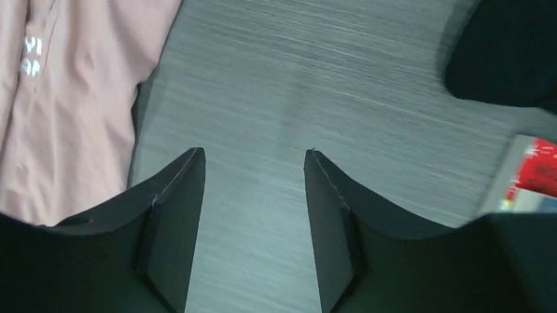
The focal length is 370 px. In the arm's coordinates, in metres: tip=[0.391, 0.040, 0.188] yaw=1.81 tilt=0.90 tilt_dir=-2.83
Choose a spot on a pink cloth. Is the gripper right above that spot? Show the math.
Pink cloth: pixel (48, 132)
Going straight down, the gripper lands at: (272, 140)
Offset right in the image ~ -0.205 m
Offset up in the image ~ 0.005 m
Image right, in the arm's axes = (cos(yaw), sin(yaw)) = (cos(1.81), sin(1.81)) = (-0.237, 0.972)
Image up, in the arm's axes = (-sin(yaw), cos(yaw)) = (-0.972, -0.237)
Move = offset right * image right + offset up * image up = -0.205 * (-0.237, 0.972) + 0.005 * (-0.972, -0.237) = (0.044, -0.200) m
Goal = tip + move = (0.391, 0.040) + (0.044, -0.200) = (0.435, -0.160) m
Length of the move = sqrt(0.044**2 + (-0.200)**2) = 0.205 m
Lined up (within 0.02 m)? 0.205 >= 0.02, so no
